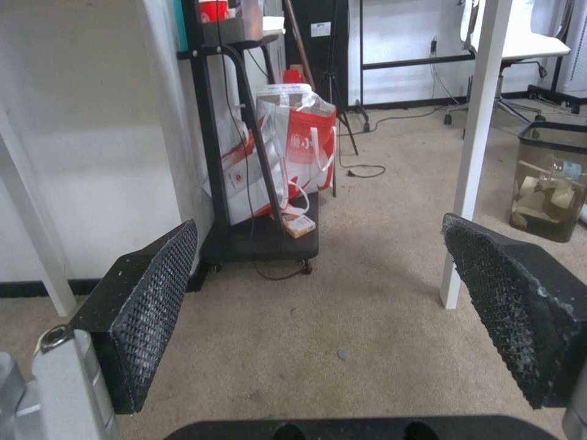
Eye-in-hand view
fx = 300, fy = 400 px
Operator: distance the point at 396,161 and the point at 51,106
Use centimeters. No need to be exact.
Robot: ~156 centimetres
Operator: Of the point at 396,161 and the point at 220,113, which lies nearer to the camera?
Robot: the point at 220,113
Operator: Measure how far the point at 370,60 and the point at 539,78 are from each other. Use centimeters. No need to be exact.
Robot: ~139 centimetres
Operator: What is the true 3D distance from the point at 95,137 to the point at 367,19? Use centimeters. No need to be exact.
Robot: ~228 centimetres
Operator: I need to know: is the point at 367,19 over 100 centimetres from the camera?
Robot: yes
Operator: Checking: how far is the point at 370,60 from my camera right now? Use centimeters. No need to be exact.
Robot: ~259 centimetres
